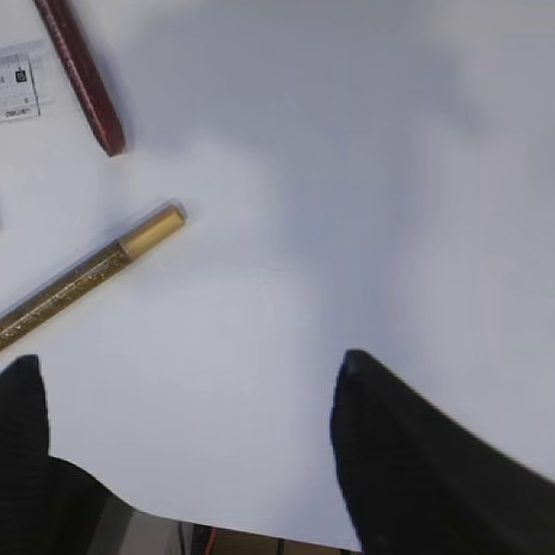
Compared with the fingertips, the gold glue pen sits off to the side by 6 cm to the left.
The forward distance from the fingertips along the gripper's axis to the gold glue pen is 16 cm.
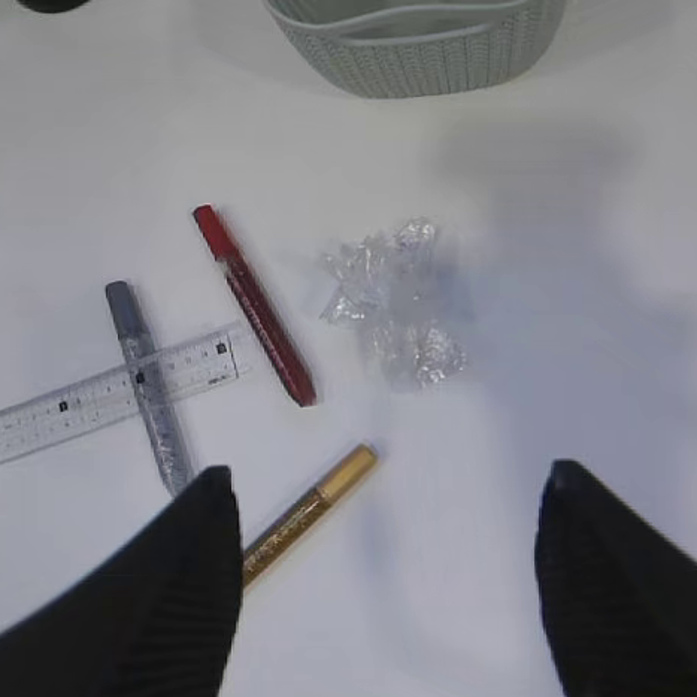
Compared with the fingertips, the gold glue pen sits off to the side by 1 cm to the left.
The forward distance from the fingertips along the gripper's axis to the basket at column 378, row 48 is 27 cm.
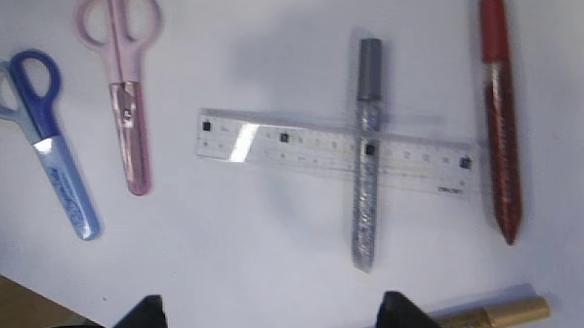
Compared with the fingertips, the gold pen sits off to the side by 12 cm to the right.
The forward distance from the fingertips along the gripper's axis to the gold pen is 12 cm.
